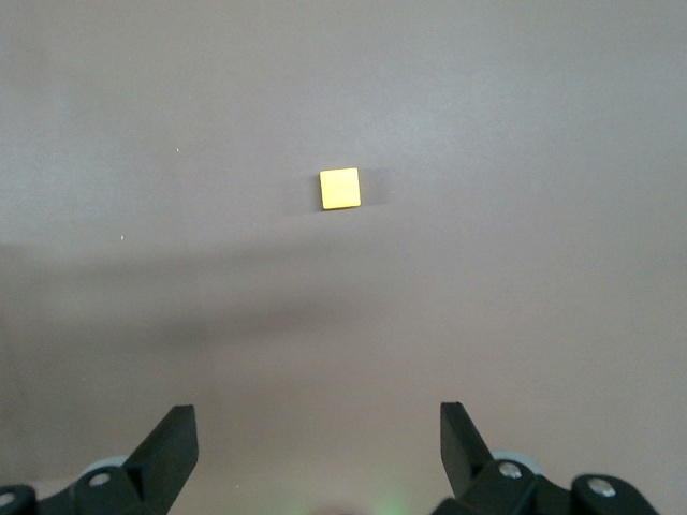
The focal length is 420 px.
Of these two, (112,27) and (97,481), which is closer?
(97,481)

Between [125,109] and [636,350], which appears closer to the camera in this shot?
[125,109]

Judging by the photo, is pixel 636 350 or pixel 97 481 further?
pixel 636 350

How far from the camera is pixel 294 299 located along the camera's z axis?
63.2 centimetres

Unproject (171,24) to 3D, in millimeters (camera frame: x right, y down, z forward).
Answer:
(-238, -319, 559)

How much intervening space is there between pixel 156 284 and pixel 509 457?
62.6cm

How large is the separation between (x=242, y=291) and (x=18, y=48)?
44.9cm

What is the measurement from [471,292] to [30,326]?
68.3 centimetres

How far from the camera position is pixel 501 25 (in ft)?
1.83

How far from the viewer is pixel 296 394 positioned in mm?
662

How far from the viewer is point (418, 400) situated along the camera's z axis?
663 millimetres

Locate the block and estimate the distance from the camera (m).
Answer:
(340,189), 0.564 m

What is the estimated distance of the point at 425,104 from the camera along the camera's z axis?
0.58m

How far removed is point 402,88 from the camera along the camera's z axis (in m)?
0.57

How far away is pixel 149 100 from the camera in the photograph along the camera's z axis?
1.893ft

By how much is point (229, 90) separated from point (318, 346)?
1.295ft

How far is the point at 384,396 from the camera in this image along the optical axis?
66.2cm

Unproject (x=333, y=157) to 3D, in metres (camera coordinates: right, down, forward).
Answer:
(-0.018, -0.145, 0.592)
